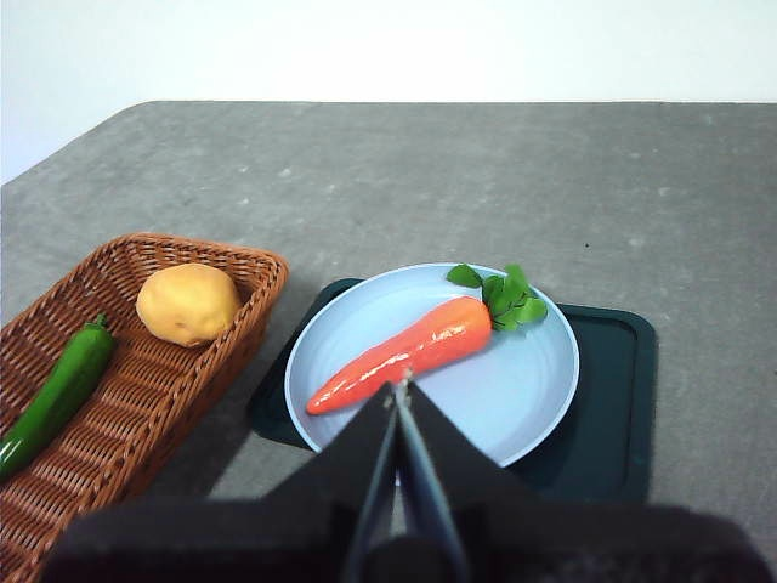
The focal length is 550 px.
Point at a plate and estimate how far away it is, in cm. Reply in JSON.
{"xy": [505, 395], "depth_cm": 36.4}
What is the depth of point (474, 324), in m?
0.372
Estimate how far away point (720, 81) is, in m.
0.607
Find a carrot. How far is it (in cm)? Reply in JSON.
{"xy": [454, 330], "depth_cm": 37.1}
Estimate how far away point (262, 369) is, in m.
0.426
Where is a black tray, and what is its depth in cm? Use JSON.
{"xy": [595, 458], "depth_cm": 32.6}
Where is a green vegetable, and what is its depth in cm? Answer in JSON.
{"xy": [77, 373], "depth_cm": 40.1}
